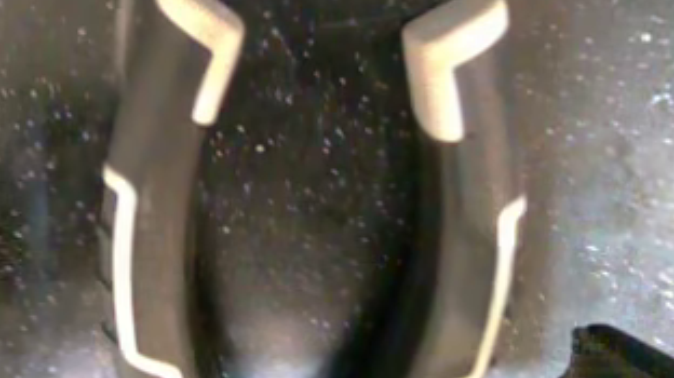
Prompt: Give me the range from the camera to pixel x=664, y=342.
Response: 4.9 inches

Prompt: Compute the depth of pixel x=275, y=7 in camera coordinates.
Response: 3.8 inches

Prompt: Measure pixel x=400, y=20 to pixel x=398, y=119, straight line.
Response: 0.6 inches

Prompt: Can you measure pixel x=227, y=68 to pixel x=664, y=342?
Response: 3.4 inches

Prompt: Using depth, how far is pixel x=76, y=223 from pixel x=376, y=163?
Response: 1.8 inches

